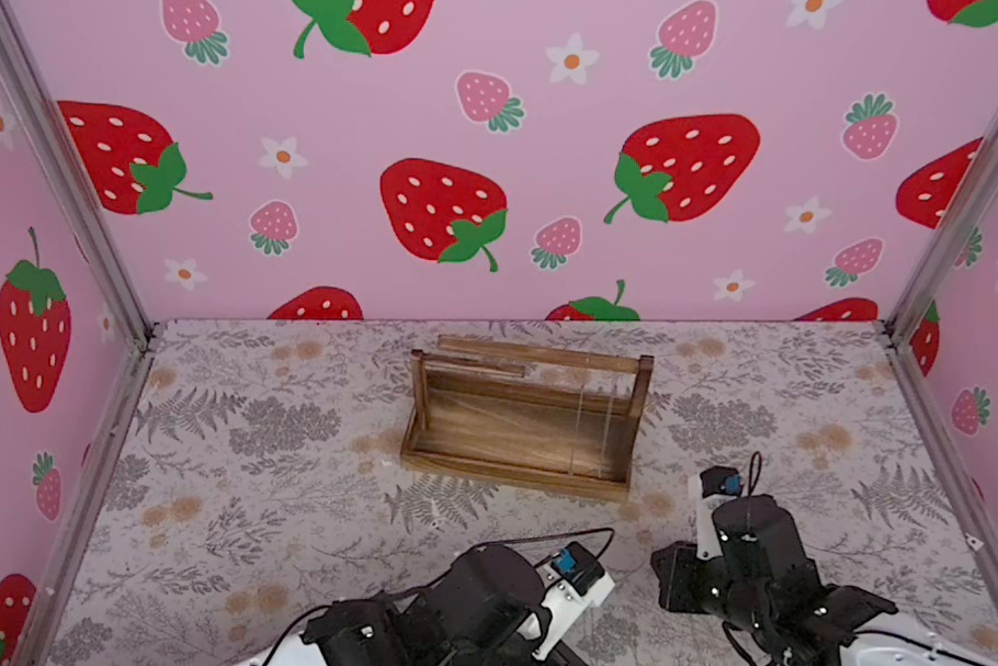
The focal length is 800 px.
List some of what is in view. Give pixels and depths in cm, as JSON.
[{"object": "wooden jewelry display stand", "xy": [485, 407], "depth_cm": 113.4}]
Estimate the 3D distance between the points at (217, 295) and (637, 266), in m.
0.642
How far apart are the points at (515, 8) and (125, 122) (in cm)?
51.4
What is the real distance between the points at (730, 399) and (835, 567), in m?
0.279
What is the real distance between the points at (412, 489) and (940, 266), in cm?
82.2
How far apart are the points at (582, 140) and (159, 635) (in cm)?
79.9
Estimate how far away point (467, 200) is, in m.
1.110
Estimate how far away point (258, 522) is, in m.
1.024
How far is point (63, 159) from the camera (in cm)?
100.9
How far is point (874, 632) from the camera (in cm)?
60.4
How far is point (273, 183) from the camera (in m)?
1.080
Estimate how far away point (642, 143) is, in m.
1.044
